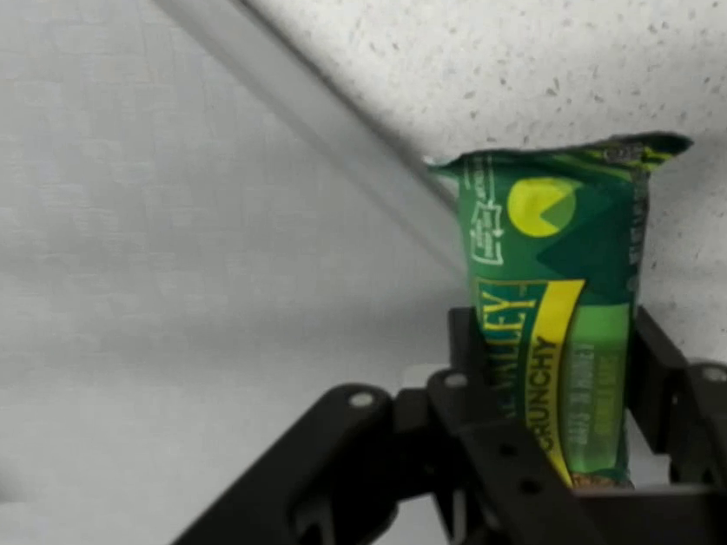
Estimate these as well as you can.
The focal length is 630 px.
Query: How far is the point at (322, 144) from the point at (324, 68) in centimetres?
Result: Straight line: 2 cm.
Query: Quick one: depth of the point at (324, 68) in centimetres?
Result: Somewhere near 20 cm.
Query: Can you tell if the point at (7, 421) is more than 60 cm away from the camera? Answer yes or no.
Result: no
